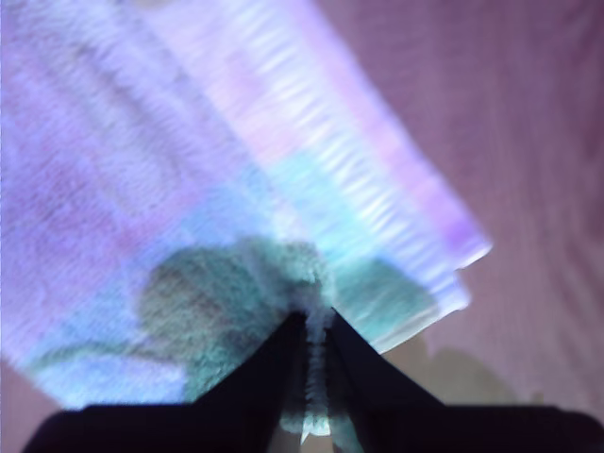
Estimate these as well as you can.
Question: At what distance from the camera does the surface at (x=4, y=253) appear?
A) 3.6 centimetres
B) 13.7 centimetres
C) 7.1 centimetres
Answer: B) 13.7 centimetres

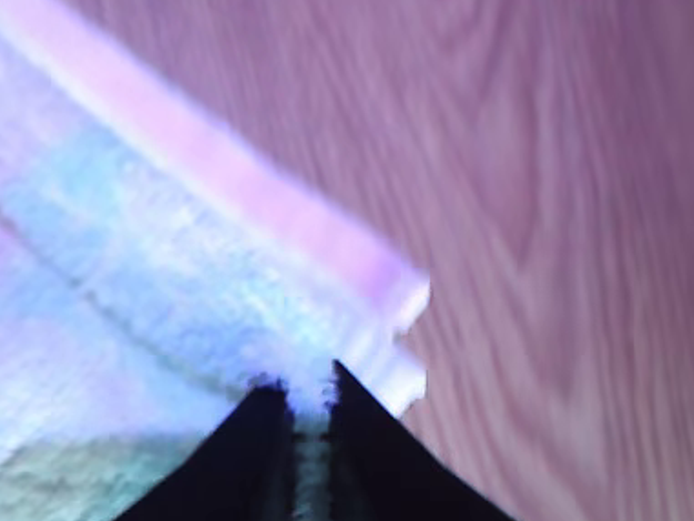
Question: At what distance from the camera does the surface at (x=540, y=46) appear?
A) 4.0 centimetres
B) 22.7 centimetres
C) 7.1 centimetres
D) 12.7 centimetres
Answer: B) 22.7 centimetres

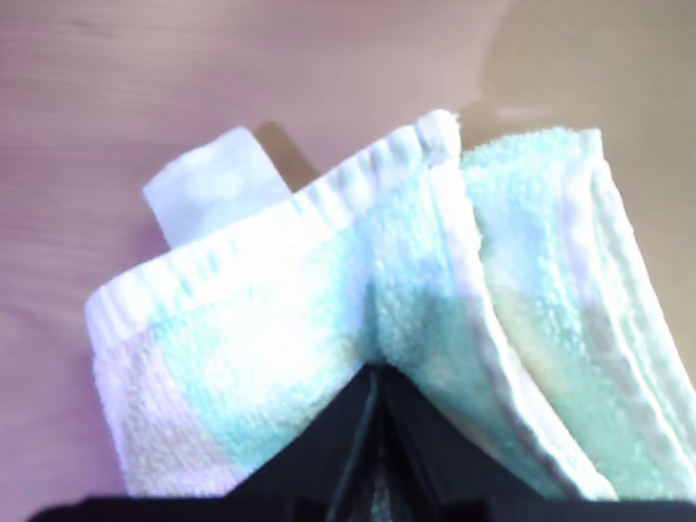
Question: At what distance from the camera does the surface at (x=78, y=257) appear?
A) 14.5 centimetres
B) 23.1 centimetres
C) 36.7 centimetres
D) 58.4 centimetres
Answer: A) 14.5 centimetres

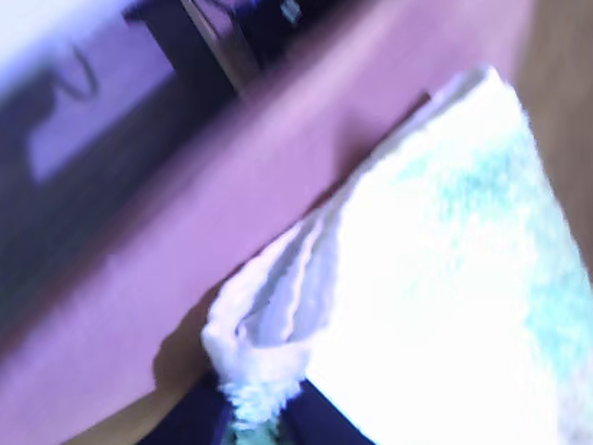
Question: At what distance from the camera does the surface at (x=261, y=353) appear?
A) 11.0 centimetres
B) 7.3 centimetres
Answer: A) 11.0 centimetres

